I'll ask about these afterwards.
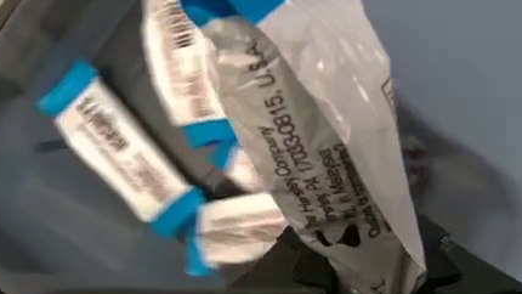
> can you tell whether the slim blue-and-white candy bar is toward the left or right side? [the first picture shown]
left
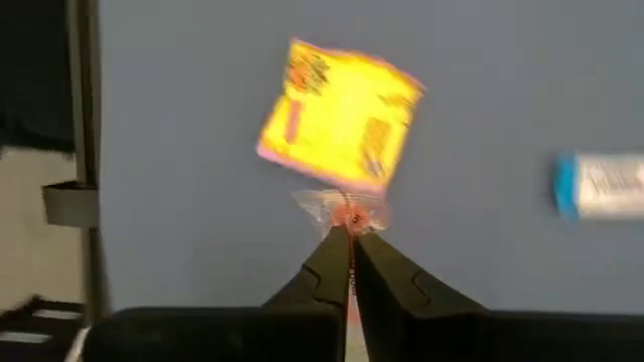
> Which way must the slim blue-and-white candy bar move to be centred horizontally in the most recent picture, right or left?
left
